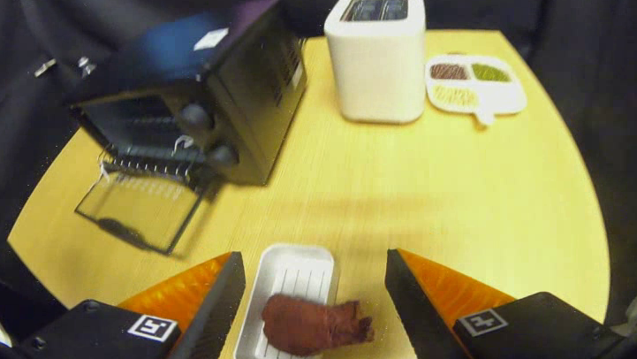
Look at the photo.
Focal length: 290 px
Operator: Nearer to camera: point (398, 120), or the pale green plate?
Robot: I don't see any pale green plate in this image.
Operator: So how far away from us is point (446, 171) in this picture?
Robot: 0.315 m.
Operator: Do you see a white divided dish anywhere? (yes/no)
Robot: Yes.
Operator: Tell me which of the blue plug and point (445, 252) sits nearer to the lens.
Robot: I can't tell, because I don't see any blue plug.
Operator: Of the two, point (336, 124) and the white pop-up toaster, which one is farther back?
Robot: Point (336, 124).
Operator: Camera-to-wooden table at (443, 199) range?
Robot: 0.297 m.
